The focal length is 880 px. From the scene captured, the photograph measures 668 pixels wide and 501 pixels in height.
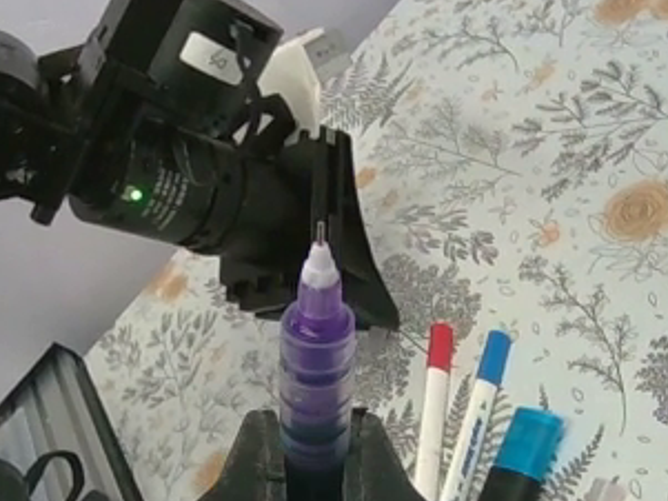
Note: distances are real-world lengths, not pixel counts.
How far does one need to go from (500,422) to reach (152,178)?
209mm

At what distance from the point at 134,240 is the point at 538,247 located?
422 millimetres

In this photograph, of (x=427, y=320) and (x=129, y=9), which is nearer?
(x=129, y=9)

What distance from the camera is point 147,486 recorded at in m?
0.593

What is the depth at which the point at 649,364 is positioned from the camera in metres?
0.403

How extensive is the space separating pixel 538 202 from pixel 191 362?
287mm

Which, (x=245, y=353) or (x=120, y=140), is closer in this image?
(x=120, y=140)

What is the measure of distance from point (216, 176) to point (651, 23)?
0.988 ft

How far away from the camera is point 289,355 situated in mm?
111

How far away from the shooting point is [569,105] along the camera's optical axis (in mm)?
550

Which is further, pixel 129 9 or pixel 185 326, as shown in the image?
pixel 185 326

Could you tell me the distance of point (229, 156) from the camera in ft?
1.393

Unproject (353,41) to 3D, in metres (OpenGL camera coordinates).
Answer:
(0.018, 0.191, -0.818)

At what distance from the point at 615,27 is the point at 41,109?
37.1cm

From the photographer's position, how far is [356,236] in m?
0.503

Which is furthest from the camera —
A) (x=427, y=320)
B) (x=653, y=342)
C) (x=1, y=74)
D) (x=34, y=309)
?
(x=34, y=309)

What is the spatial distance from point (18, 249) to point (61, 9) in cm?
20.3

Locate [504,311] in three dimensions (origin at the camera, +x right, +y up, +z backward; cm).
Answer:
(9.4, -3.4, -48.1)

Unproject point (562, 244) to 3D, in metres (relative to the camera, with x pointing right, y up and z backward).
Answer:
(0.126, 0.002, -0.484)

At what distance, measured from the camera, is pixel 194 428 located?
0.599m

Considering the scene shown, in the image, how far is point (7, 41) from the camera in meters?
0.386

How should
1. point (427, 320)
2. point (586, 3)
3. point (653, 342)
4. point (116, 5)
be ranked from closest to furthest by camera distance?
point (116, 5)
point (653, 342)
point (427, 320)
point (586, 3)

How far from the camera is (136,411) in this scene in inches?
26.05
